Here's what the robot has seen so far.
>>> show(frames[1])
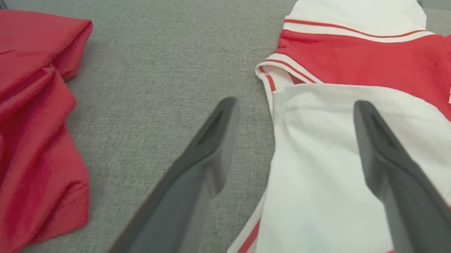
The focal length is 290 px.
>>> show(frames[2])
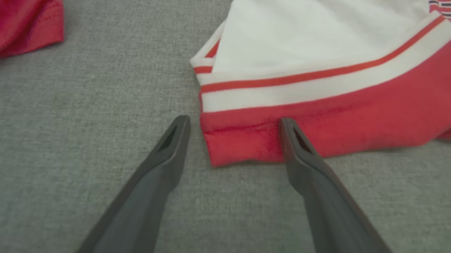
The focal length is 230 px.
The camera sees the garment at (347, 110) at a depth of 10.9 centimetres.
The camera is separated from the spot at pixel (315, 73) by 11.0 centimetres.
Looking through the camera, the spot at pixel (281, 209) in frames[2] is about 9.5 centimetres away.
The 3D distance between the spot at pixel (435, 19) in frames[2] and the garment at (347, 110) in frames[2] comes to 9.1 centimetres.
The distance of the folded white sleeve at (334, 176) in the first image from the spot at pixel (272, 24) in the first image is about 18.8 centimetres.
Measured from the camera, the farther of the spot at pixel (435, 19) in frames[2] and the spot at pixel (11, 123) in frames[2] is the spot at pixel (435, 19) in frames[2].
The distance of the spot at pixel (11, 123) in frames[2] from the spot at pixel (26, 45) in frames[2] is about 4.6 centimetres.
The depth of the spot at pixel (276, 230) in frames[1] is 15.0 centimetres.
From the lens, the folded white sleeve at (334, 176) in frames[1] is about 16.4 centimetres away.
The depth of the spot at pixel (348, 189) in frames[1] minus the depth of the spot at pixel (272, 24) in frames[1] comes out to -13.4 centimetres.
